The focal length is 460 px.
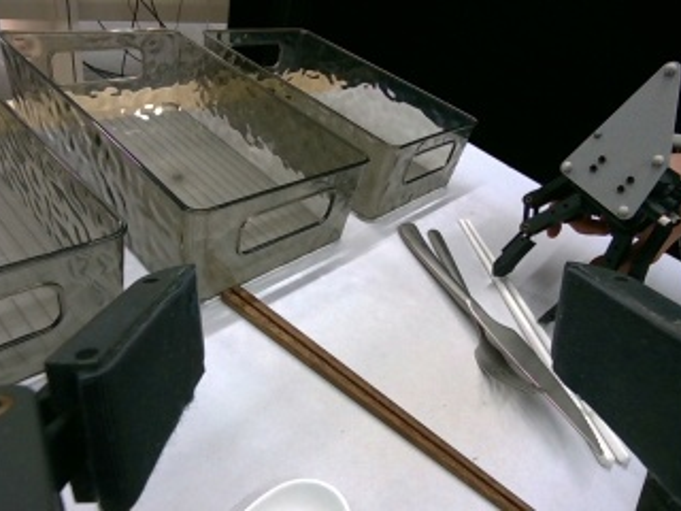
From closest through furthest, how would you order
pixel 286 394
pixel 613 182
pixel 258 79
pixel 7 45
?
pixel 286 394 < pixel 613 182 < pixel 7 45 < pixel 258 79

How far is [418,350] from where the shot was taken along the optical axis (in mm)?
313

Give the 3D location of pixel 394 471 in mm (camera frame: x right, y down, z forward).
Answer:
(29, 114, 244)

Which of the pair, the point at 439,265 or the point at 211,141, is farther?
the point at 211,141

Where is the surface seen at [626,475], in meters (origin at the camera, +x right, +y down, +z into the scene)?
(0.175, 0.135, 0.279)

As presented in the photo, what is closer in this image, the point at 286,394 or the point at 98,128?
the point at 286,394

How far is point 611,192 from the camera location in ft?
1.034

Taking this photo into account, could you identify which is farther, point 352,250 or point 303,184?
point 352,250

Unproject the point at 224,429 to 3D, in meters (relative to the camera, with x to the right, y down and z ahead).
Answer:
(-0.059, 0.089, 0.237)

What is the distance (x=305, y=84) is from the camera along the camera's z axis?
0.594 meters

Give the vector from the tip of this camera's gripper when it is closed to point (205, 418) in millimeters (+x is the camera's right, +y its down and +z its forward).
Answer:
(-80, 77, 125)

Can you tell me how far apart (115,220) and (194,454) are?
12.0 cm

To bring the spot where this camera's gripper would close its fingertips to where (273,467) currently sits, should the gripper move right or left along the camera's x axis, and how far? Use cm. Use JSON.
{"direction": "left", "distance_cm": 4.3}

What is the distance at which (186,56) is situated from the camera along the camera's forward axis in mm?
450

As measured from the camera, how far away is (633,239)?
0.326 m

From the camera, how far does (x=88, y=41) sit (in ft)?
1.292

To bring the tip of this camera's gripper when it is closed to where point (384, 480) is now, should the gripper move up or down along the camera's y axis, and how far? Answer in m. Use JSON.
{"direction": "down", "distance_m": 0.109}

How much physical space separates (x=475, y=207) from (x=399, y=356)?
0.792 feet

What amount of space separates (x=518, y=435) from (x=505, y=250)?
15.2cm

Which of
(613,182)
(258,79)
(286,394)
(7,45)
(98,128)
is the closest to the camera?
(286,394)

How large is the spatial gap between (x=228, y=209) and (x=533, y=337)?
0.791 ft

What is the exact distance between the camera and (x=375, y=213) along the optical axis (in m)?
0.413

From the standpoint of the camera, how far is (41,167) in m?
0.270

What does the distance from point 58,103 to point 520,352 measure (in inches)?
14.01

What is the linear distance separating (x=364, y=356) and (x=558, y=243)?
0.286 meters

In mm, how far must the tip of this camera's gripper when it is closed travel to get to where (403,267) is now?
269

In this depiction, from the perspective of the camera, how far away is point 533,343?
0.341 meters
